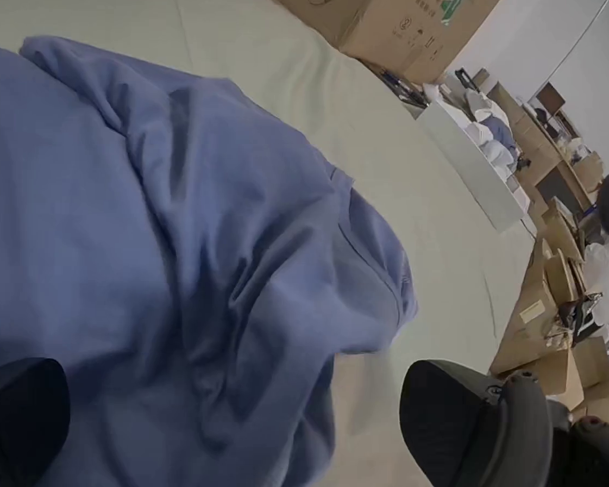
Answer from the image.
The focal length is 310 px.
Depth comparison of the spot at x=66, y=31 and the spot at x=160, y=339: the farther is the spot at x=66, y=31.
The spot at x=102, y=241 has a depth from the camera of 13 centimeters.
The range from the camera to the spot at x=474, y=231 is 43 centimeters.
Looking at the spot at x=244, y=1 and the spot at x=43, y=101, the camera sits closer to the spot at x=43, y=101.
